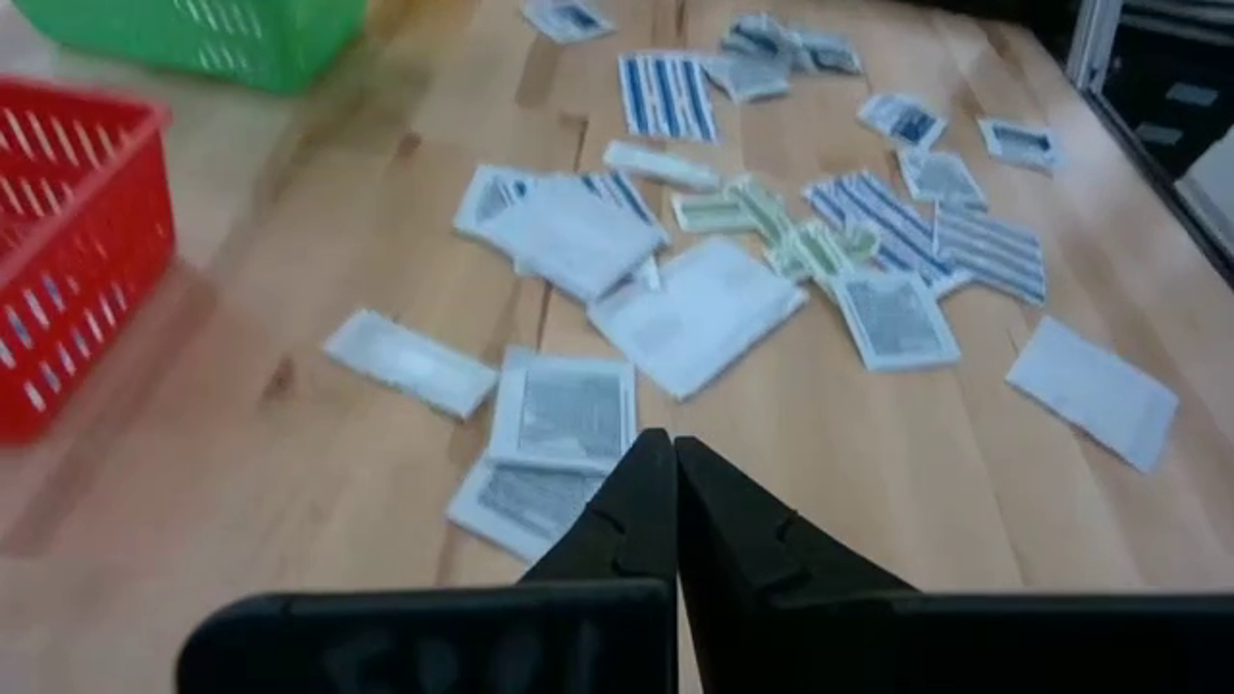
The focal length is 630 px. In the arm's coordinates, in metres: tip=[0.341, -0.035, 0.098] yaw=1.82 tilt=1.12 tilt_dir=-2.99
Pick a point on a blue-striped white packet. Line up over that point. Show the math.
Blue-striped white packet: at (984, 243)
Going straight down, the gripper lands at: (600, 639)
Gap right in the image ≈ 0.196 m
Gap up in the image ≈ 0.203 m
Image right, in the arm's axes = (cos(yaw), sin(yaw)) = (cos(1.82), sin(1.82)) = (-0.247, 0.969)
Image up, in the arm's axes = (-sin(yaw), cos(yaw)) = (-0.969, -0.247)
Move = gap right × image right + gap up × image up = 0.196 × (-0.247, 0.969) + 0.203 × (-0.969, -0.247) = (-0.245, 0.140) m
Target = tip + move = (0.341, -0.035) + (-0.245, 0.140) = (0.096, 0.105) m
Length of the move = √((-0.245)² + 0.140²) = 0.282 m
Lined up before moving (within 0.02 m)? 0.282 ≥ 0.02, so no
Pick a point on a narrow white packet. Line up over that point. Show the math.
Narrow white packet: at (382, 349)
Going straight down, the gripper lands at: (600, 639)
Gap right in the image ≈ -0.083 m
Gap up in the image ≈ 0.093 m
Image right, in the arm's axes = (cos(yaw), sin(yaw)) = (cos(1.82), sin(1.82)) = (-0.247, 0.969)
Image up, in the arm's axes = (-sin(yaw), cos(yaw)) = (-0.969, -0.247)
Move = gap right × image right + gap up × image up = -0.083 × (-0.247, 0.969) + 0.093 × (-0.969, -0.247) = (-0.070, -0.103) m
Target = tip + move = (0.341, -0.035) + (-0.070, -0.103) = (0.271, -0.138) m
Length of the move = √((-0.070)² + (-0.103)²) = 0.125 m
Lined up before moving (within 0.02 m)? 0.125 ≥ 0.02, so no
